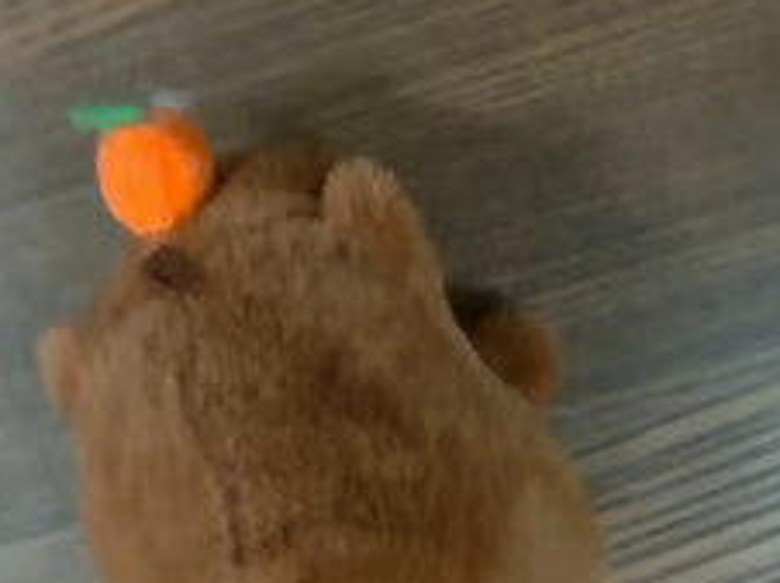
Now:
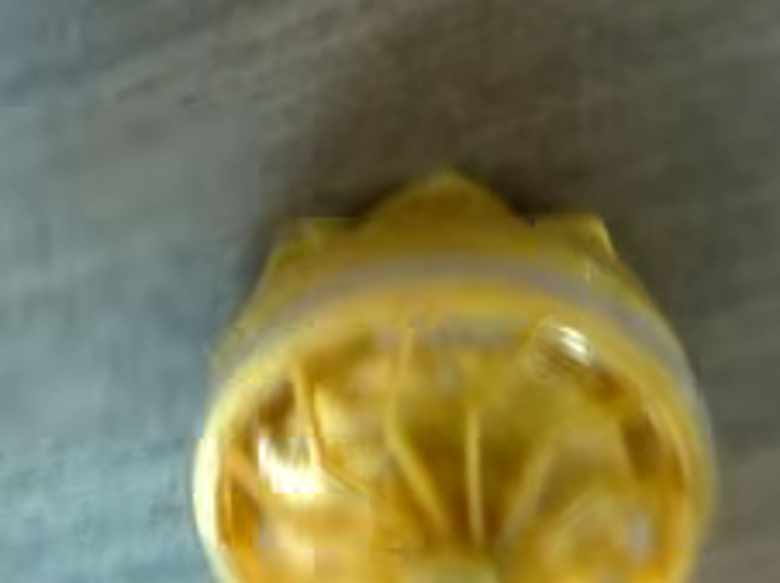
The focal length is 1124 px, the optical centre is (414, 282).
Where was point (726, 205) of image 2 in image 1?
out of view
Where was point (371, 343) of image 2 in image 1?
out of view
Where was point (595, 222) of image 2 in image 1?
out of view
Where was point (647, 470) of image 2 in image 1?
out of view
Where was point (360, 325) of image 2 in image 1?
out of view
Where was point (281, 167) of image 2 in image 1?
out of view
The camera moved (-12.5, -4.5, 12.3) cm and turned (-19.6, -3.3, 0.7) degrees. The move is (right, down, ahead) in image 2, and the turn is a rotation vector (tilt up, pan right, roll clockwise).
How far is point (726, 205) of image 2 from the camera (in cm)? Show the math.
Match in image 1: out of view, so can't triangulate
Depth ≈ 11.7 cm
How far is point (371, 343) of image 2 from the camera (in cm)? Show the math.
Match in image 1: out of view, so can't triangulate
Depth ≈ 10.0 cm
